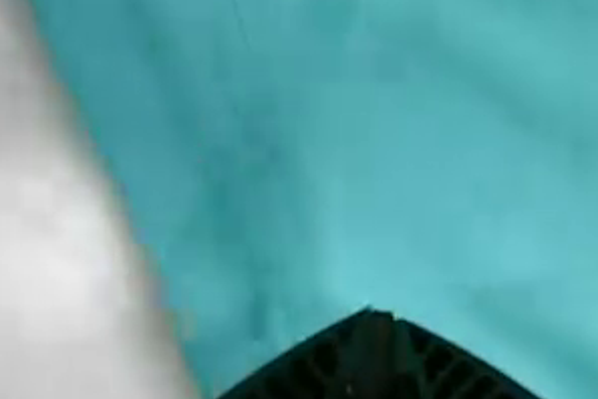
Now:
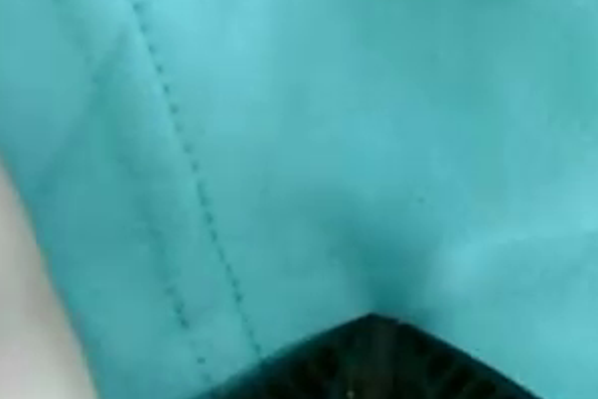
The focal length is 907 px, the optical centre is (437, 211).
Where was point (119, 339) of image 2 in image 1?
[228, 347]
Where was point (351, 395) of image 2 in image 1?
on the gripper
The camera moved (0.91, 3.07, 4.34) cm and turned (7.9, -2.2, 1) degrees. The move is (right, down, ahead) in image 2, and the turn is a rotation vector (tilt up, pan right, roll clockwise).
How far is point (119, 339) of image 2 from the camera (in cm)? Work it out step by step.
Same point in image 1: (228, 347)
Lens distortion: small
With the camera's turn undone = (228, 347) rotated by (-7.9, 2.2, -1) degrees = (262, 480)
Shift in x = 262 − 119 = 143 px
Pixels from centre = 262 − 437 = -175 px
Depth = (focal length × move right − pixels from centre × move ahead) / shift = (907 × 0.91 − (-175) × 4.34) / 143 = (825.37 − (-759.5)) / 143 = 1584.87 / 143 = 11.1 cm
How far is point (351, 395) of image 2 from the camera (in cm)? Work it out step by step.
Same point in image 1: it moves with the camera, so can't triangulate
Estimated depth ≈ 11.0 cm
